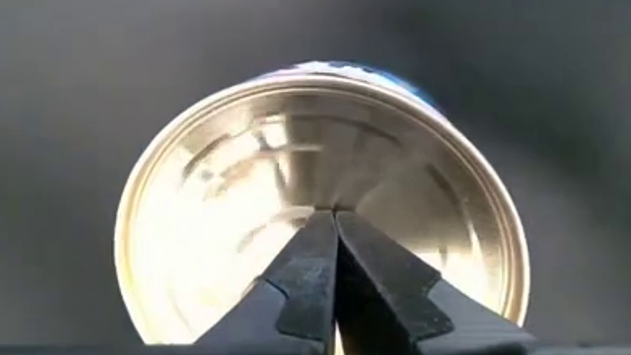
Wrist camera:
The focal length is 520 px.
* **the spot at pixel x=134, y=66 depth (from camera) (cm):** 14
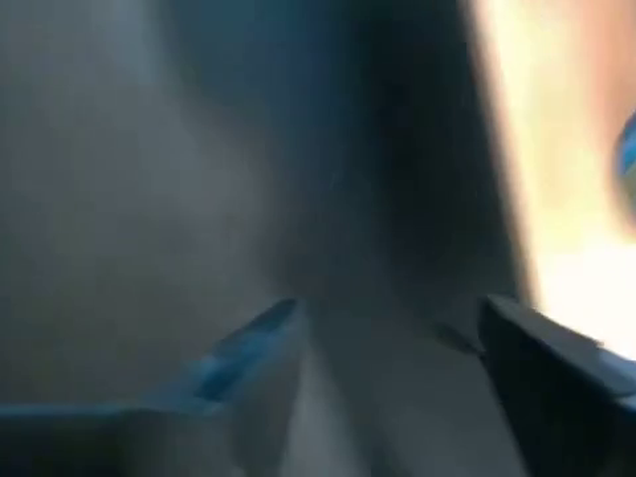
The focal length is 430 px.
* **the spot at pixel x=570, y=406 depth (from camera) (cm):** 7
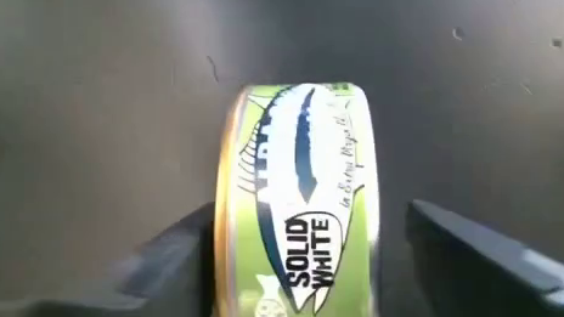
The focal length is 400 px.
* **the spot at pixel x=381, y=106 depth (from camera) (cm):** 19
